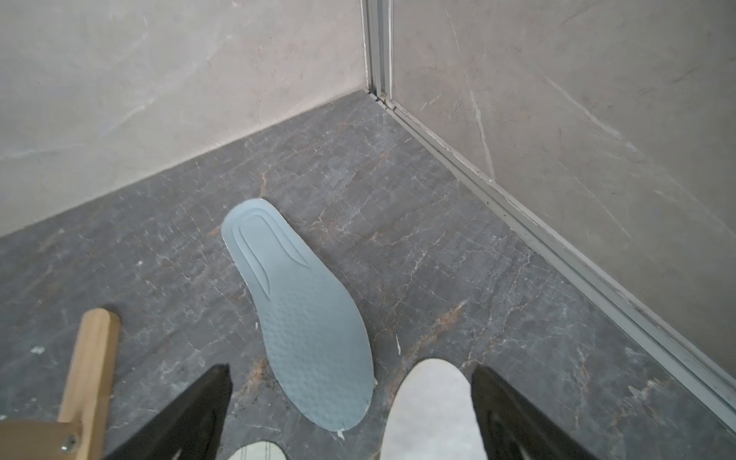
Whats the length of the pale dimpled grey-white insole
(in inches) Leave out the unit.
9.2

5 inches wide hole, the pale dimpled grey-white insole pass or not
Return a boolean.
True

